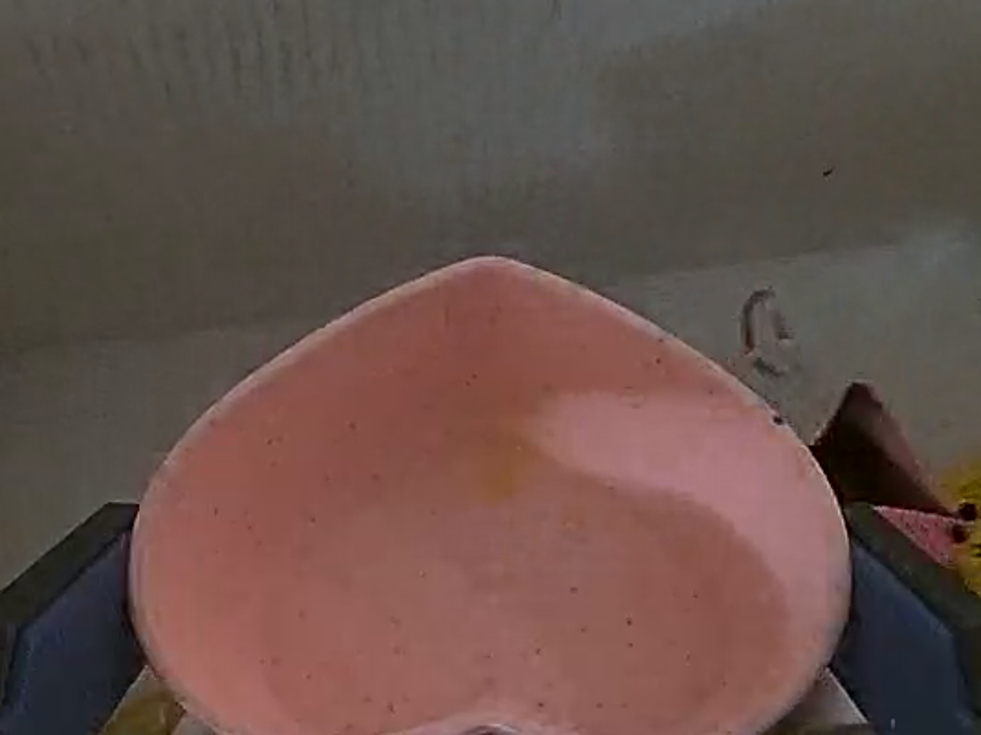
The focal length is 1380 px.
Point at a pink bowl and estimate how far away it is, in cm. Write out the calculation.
Pixel: (484, 504)
Opposite edges: (139, 512), (836, 507)
Span in pixels = sqrt((836 - 139)**2 + (512 - 507)**2) = 697 px
Actual span ~ 7.3 cm
Distance = focal length * actual span / span in pixels = 1380 * 7.3 / 697 = 14.5 cm
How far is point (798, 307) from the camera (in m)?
0.285
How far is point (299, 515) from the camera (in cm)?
14.6
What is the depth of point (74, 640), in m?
0.117
